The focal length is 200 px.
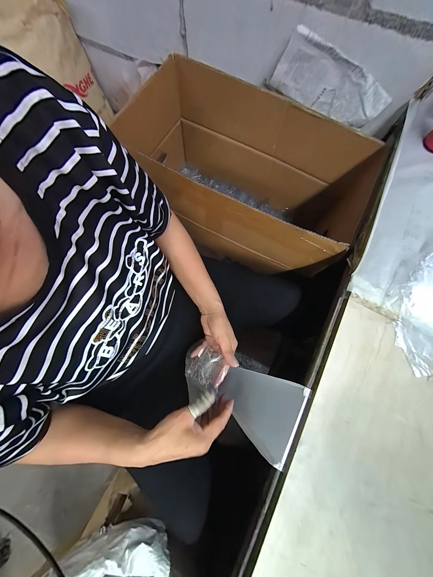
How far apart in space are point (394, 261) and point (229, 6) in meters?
0.71

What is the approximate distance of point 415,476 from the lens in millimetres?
272

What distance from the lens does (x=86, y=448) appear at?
11.25 inches

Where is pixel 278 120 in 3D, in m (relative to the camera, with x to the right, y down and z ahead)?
(0.175, -0.471, 0.548)

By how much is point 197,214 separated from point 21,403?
466mm

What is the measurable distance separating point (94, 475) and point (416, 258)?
144.2 cm

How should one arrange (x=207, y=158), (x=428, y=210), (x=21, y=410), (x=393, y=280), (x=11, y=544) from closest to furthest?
1. (x=21, y=410)
2. (x=393, y=280)
3. (x=428, y=210)
4. (x=207, y=158)
5. (x=11, y=544)

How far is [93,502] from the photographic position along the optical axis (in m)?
0.86

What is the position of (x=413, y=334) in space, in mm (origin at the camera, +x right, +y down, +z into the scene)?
(330, 78, 328)

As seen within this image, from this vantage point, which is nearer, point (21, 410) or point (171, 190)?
point (21, 410)

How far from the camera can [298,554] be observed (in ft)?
0.81

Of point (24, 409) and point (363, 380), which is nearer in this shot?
point (24, 409)

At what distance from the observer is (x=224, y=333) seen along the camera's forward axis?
0.37 metres

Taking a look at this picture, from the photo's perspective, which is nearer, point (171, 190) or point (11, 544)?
point (171, 190)

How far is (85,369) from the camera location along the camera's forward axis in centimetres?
24.7

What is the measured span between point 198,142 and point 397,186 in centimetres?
61.3

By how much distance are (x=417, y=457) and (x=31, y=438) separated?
53.8cm

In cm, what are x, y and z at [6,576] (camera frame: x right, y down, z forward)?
(-87.0, 119.8, 81.2)

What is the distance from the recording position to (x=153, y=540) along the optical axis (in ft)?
1.19

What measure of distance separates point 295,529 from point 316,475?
67 mm

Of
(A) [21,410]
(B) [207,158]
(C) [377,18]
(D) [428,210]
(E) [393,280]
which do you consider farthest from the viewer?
(B) [207,158]

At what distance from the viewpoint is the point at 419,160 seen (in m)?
0.45

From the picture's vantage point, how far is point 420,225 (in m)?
0.38
